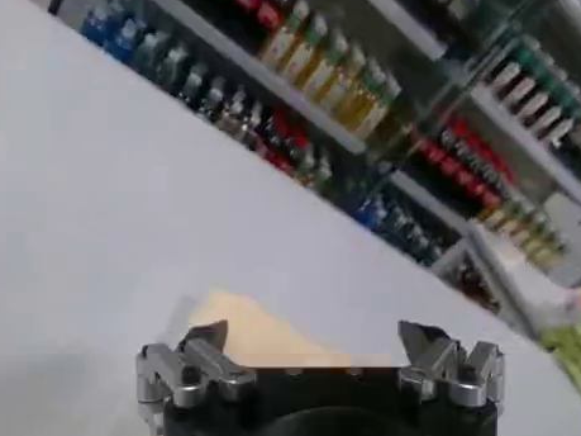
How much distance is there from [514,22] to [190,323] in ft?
3.886

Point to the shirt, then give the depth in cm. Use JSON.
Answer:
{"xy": [253, 337], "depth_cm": 30.8}

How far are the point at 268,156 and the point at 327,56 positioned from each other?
34.9cm

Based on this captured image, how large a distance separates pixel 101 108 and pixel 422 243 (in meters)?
1.367

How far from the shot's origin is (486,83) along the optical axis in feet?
4.372

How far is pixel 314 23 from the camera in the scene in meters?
1.200

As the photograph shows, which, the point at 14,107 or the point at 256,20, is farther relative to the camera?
the point at 256,20

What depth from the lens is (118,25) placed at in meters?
1.194

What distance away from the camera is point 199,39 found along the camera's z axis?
4.455 feet

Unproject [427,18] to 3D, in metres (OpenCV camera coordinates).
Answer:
(0.403, -0.588, 1.238)

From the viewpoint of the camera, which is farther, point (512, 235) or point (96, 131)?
point (512, 235)

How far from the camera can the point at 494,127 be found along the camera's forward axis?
1643 millimetres

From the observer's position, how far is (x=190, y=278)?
0.309 meters

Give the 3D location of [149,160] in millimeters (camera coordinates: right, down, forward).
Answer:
(-129, -53, 384)

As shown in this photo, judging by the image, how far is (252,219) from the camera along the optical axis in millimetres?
430

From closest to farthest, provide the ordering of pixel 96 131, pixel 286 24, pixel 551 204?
pixel 96 131 → pixel 286 24 → pixel 551 204

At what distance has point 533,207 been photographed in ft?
5.095

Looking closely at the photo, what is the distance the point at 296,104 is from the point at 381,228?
1.840ft
